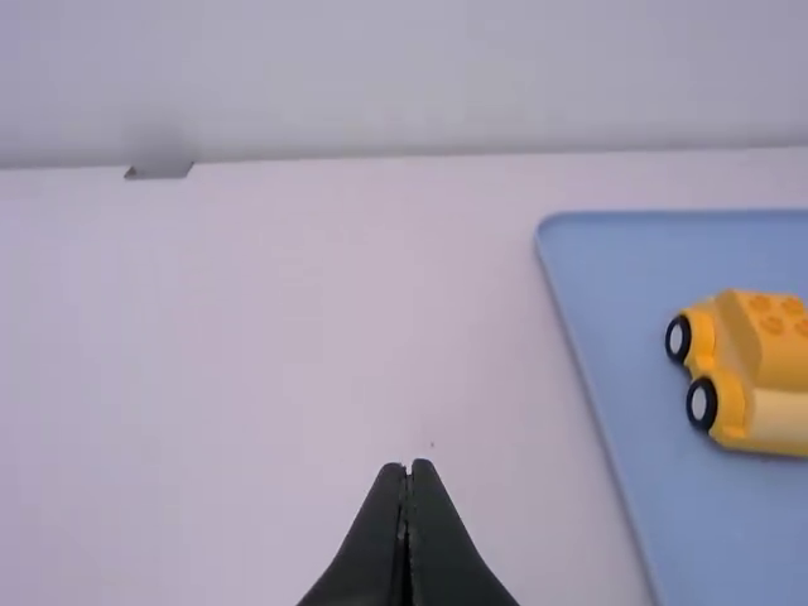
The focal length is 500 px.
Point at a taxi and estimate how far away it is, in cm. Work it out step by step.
Pixel: (758, 366)
Edges: (736, 291), (736, 450)
Span in the image = 450 − 291 = 159 px
Actual span ≈ 8.4 cm
Depth = focal length × actual span / span in the image = 500 × 8.4 / 159 = 26.4 cm
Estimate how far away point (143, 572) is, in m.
0.222
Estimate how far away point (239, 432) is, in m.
0.276
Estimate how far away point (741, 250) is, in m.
0.387
